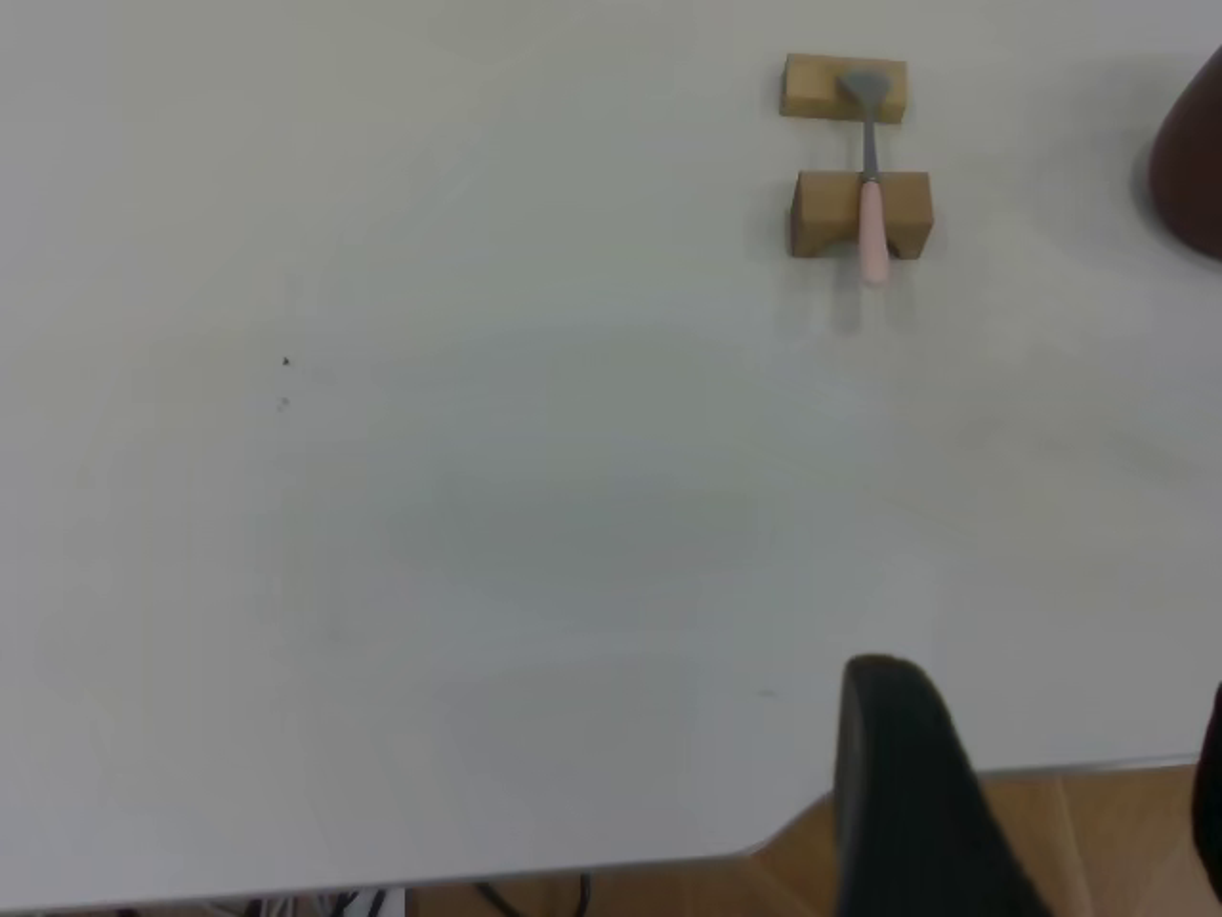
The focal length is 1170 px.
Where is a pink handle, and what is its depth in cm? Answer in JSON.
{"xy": [871, 237], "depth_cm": 50.7}
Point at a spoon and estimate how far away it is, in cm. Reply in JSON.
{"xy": [867, 86], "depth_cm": 56.3}
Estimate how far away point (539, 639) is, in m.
0.471
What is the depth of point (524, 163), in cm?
57.5
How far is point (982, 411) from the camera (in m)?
0.514
